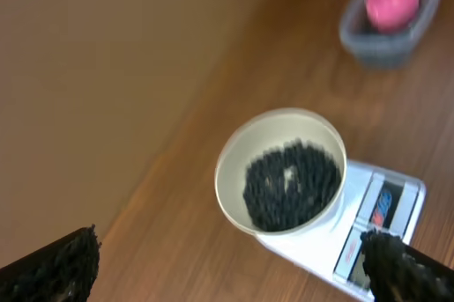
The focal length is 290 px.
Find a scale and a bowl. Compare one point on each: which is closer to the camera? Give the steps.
Scale: at (383, 193), depth ≈ 35.3 cm
Bowl: at (285, 125), depth ≈ 39.1 cm
Comparison: 35.3 < 39.1
Closer: scale
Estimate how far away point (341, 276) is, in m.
0.327
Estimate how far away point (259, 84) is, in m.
0.574
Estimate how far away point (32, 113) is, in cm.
42.5
